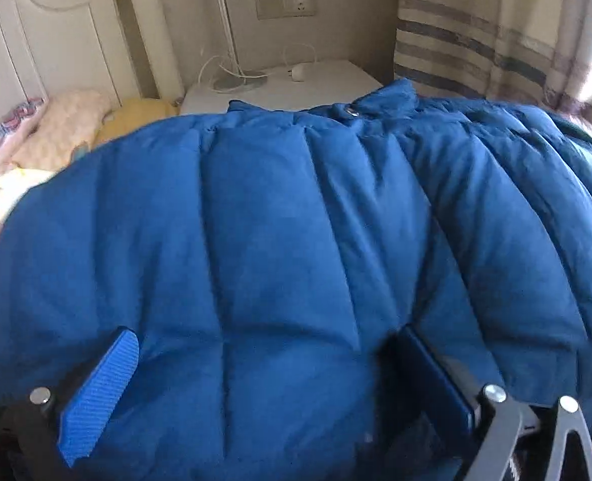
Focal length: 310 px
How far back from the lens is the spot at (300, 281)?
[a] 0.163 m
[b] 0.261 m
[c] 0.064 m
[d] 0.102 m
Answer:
d
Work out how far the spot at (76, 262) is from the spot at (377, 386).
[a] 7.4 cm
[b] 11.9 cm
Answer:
b
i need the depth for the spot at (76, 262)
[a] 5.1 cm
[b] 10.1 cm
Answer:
b
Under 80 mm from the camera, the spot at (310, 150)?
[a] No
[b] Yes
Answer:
a
